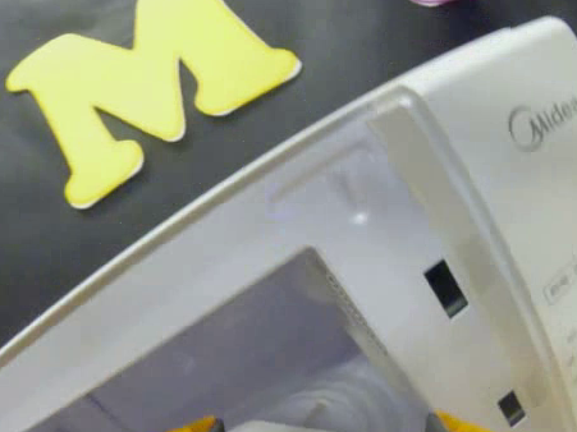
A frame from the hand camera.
the spot at x=450, y=302 depth from viewpoint (cm): 13.0
the spot at x=205, y=288 depth from viewpoint (cm): 11.6
the spot at x=562, y=249 depth from viewpoint (cm): 10.0
the spot at x=23, y=261 depth from viewpoint (cm): 46.1
the spot at x=439, y=198 depth from viewpoint (cm): 11.2
the spot at x=147, y=114 depth from viewpoint (cm): 49.5
the spot at x=120, y=198 distance from viewpoint (cm): 49.0
